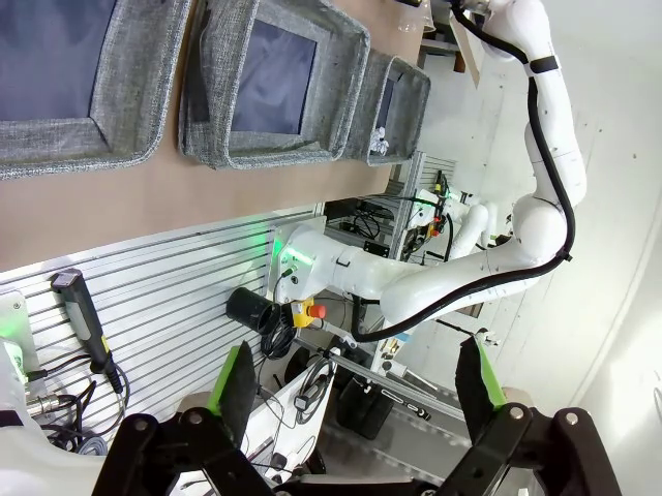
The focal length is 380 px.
In this image, the depth of the spot at pixel [270, 395] is roughly 3.4 feet.
Given the spot at pixel [658, 227] and the spot at pixel [244, 115], the farther one from the lens is the spot at pixel [658, 227].
In the comparison between the spot at pixel [453, 55] and the spot at pixel [623, 407], the closer to the camera is the spot at pixel [623, 407].
From the spot at pixel [386, 454] to the spot at pixel [453, 55] it is 11.5 feet.
From the viewpoint of this photo, the spot at pixel [386, 454] is 8.9 feet away.
The spot at pixel [658, 227] and the spot at pixel [244, 115] are 11.9 feet apart.
